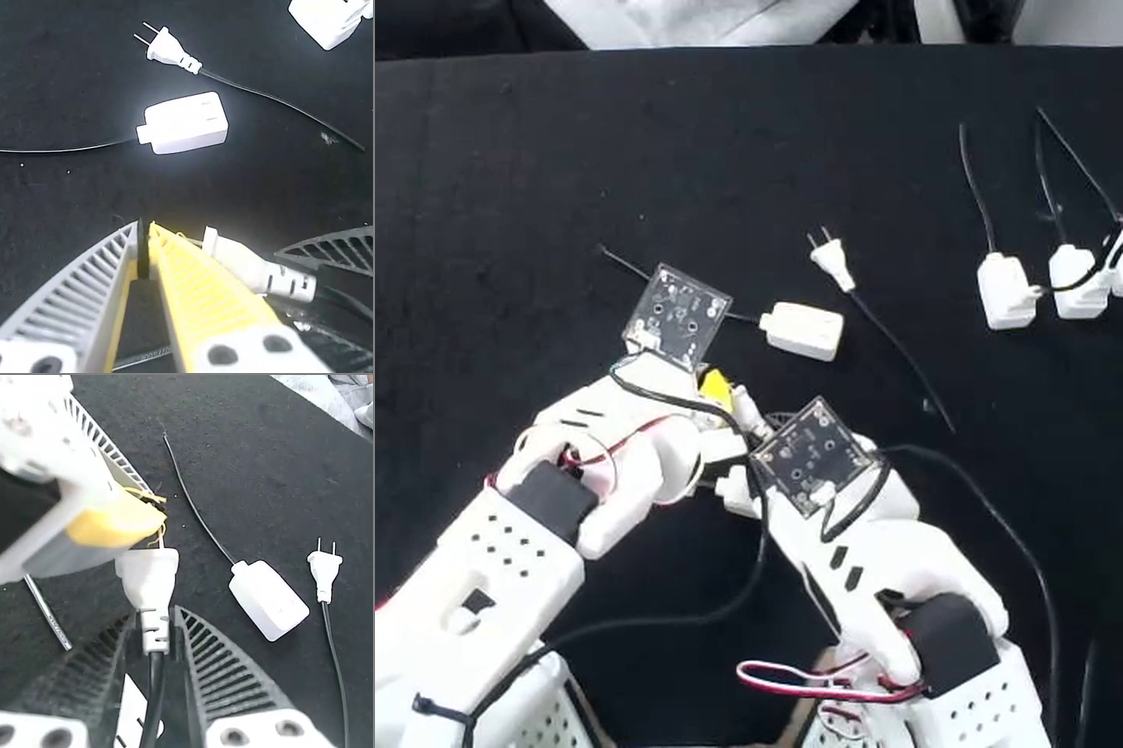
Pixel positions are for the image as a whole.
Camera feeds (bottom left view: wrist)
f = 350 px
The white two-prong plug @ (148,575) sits 12.5 centimeters from the camera.
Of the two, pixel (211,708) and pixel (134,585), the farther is pixel (134,585).
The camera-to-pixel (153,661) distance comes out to 12.0 centimeters.
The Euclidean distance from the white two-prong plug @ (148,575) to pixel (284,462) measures 25.1 centimeters.
